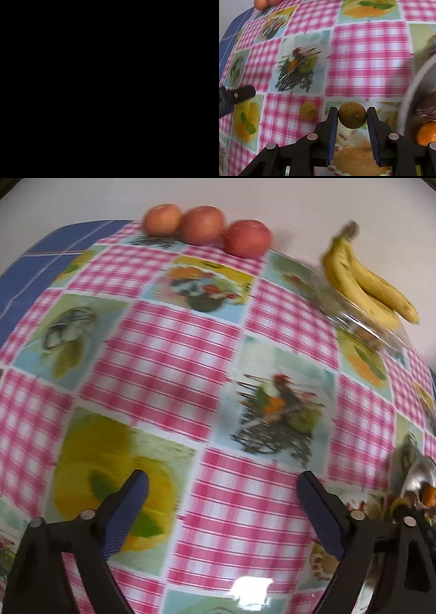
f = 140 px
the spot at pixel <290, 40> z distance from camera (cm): 27
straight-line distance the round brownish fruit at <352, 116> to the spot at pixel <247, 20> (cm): 58
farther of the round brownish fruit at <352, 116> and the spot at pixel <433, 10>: spot at pixel <433, 10>
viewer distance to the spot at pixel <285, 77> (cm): 24
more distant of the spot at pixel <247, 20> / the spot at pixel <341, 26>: spot at pixel <247, 20>
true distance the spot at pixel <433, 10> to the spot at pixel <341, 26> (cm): 18
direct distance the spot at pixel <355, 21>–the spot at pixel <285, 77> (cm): 16
